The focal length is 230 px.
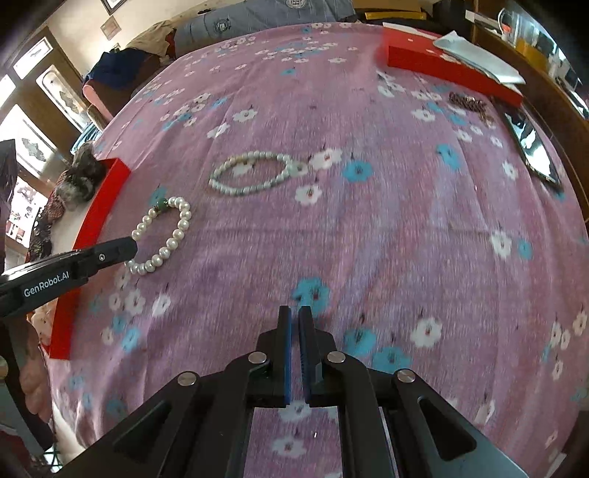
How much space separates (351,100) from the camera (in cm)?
19.2

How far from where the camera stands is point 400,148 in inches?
6.25

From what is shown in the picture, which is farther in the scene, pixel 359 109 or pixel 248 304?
pixel 359 109

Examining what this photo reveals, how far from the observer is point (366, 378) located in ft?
0.21

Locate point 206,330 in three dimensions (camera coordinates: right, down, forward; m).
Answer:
(-0.055, 0.050, 0.135)

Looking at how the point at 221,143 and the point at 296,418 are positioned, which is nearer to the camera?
the point at 296,418

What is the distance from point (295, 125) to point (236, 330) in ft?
0.59

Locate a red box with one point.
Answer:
(441,63)

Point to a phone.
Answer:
[529,147]

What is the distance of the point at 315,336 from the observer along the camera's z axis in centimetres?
9.4

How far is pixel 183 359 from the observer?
0.427ft

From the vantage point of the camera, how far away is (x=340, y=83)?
0.21m

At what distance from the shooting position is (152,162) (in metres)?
0.22

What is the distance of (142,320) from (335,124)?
0.24 metres

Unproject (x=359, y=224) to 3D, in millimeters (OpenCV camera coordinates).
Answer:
(45, -19, 142)

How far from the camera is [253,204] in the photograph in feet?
0.54

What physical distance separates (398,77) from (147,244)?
1.147ft

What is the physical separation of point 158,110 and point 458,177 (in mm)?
438

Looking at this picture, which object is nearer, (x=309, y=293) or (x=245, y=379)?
(x=245, y=379)
